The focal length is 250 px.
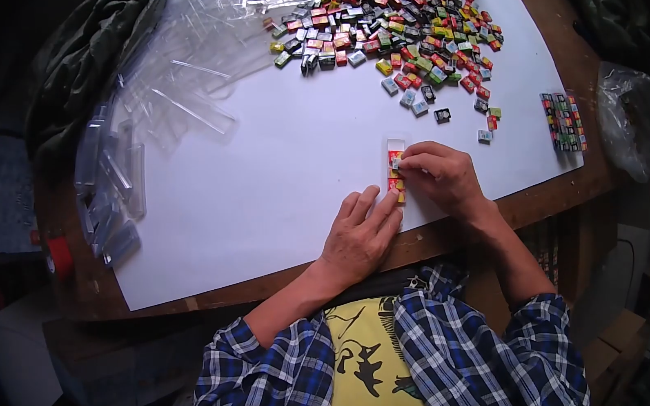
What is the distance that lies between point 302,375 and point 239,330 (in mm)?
150

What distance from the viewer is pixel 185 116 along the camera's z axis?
367 millimetres

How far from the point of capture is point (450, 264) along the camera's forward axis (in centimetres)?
40.9

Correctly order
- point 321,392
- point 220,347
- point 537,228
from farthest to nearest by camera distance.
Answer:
point 537,228, point 220,347, point 321,392

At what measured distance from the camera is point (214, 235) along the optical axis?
1.235 ft

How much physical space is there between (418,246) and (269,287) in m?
0.245

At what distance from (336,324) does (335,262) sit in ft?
0.274

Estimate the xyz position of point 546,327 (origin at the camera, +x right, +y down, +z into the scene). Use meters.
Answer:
(0.267, 0.148, 0.189)

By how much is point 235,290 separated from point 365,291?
214 millimetres

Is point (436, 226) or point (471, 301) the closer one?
point (436, 226)

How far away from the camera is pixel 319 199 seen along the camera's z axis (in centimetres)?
36.6

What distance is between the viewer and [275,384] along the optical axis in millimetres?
210

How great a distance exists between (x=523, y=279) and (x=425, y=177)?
0.205 m

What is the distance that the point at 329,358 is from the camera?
218 millimetres

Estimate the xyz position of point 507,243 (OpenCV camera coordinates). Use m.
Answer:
(0.245, 0.052, 0.272)

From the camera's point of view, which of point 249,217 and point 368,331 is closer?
point 368,331

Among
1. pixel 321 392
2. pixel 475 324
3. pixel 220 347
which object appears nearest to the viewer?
pixel 321 392

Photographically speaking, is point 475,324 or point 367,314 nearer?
point 475,324

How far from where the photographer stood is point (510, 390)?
0.434 ft

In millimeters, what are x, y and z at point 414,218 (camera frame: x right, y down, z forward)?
(135, 22, 364)

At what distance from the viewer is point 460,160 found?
275 millimetres

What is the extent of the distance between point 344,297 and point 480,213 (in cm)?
21.9

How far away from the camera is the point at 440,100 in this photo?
35.6cm
